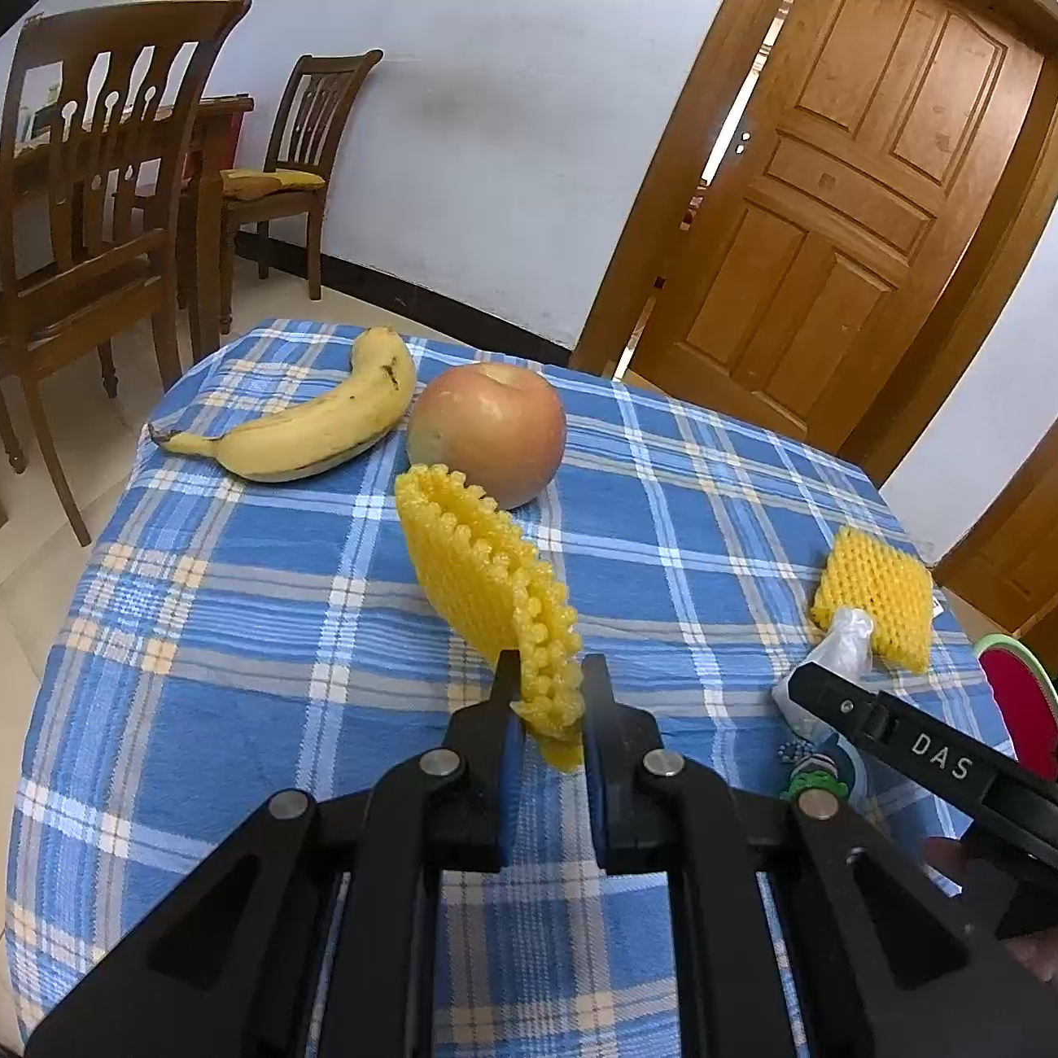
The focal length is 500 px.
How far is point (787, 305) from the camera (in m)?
1.316
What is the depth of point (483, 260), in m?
1.317
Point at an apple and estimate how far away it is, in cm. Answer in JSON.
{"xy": [485, 420], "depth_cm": 18.9}
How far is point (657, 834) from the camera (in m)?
0.064
